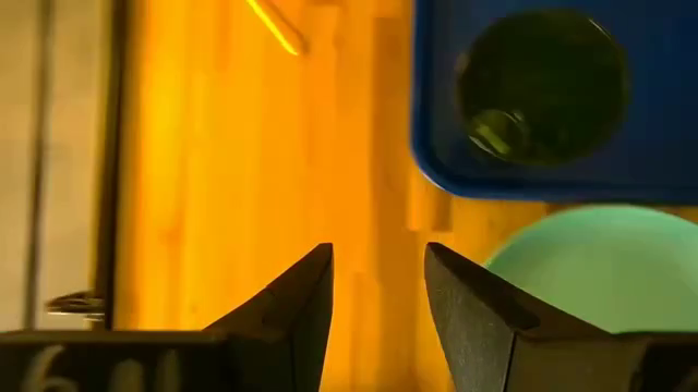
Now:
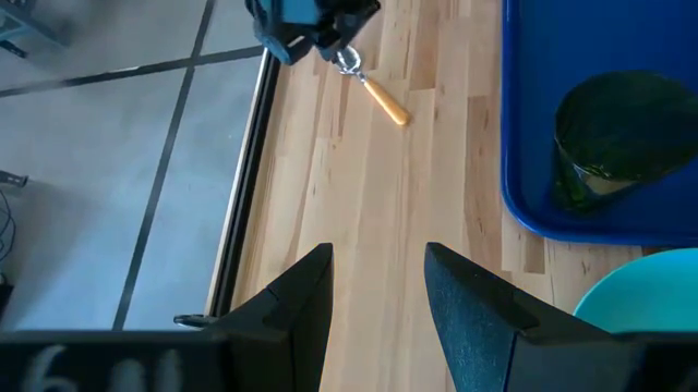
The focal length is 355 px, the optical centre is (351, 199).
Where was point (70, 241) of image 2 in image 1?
out of view
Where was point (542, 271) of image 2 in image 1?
[450, 229]
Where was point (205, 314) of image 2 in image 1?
[86, 294]
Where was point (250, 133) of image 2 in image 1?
[106, 66]
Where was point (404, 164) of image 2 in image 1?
[301, 108]
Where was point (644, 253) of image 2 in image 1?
[547, 208]
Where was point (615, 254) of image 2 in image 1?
[522, 208]
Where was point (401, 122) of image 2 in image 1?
[297, 52]
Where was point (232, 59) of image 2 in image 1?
out of view
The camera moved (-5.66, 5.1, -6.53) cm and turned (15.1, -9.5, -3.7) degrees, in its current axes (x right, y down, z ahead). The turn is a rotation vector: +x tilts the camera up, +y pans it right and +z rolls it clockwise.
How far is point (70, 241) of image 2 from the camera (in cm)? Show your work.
In image 1: out of view, so can't triangulate
Depth: about 207.2 cm
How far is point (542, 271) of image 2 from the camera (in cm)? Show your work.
In image 1: (450, 229)
Lens distortion: small
With the camera's turn undone = (450, 229) rotated by (-15.1, 9.5, 3.7) degrees = (521, 343)
Shift in y = 343 - 271 = 72 px
Pixels from centre = 343 - 199 = 144 px
Depth = (focal length * move down - pixels from centre * move ahead) / shift = (355 * 5.1 - 144 * (-6.53)) / 72 = (1810.5 - (-940.32)) / 72 = 2750.82 / 72 = 38.2 cm
